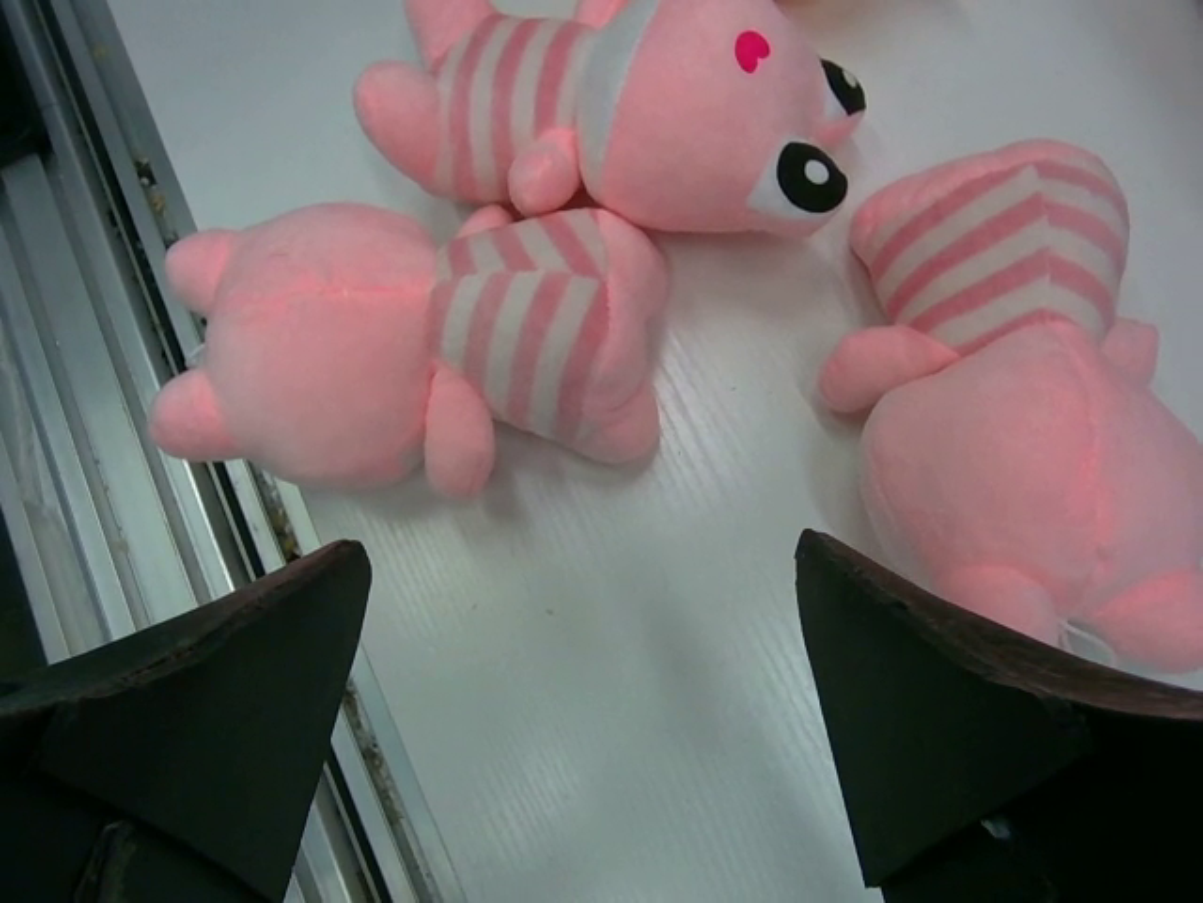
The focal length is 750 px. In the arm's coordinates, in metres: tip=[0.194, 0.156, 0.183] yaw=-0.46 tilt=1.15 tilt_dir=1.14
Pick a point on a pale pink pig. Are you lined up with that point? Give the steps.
Pale pink pig: at (1034, 484)
Spot straight below the gripper: (626, 611)
Error right in the picture ≈ 0.128 m
Error up in the picture ≈ 0.029 m
Picture right, in the arm's axes = (cos(yaw), sin(yaw)) = (cos(-0.46), sin(-0.46)) = (0.896, -0.444)
Picture up, in the arm's axes = (-sin(yaw), cos(yaw)) = (0.444, 0.896)
Move = error right * picture right + error up * picture up = 0.128 * (0.896, -0.444) + 0.029 * (0.444, 0.896) = (0.128, -0.031) m
Target = tip + move = (0.194, 0.156) + (0.128, -0.031) = (0.322, 0.125) m
Distance to move = sqrt(0.128^2 + (-0.031)^2) = 0.132 m
Lined up (within 0.02 m)? 0.132 >= 0.02, so no
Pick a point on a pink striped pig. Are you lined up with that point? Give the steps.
Pink striped pig: at (696, 113)
Spot straight below the gripper: (626, 611)
Error right in the picture ≈ 0.033 m
Error up in the picture ≈ 0.163 m
Picture right, in the arm's axes = (cos(yaw), sin(yaw)) = (cos(-0.46), sin(-0.46)) = (0.896, -0.444)
Picture up, in the arm's axes = (-sin(yaw), cos(yaw)) = (0.444, 0.896)
Move = error right * picture right + error up * picture up = 0.033 * (0.896, -0.444) + 0.163 * (0.444, 0.896) = (0.102, 0.131) m
Target = tip + move = (0.194, 0.156) + (0.102, 0.131) = (0.296, 0.287) m
Distance to move = sqrt(0.102^2 + 0.131^2) = 0.166 m
Lined up (within 0.02 m)? 0.166 >= 0.02, so no
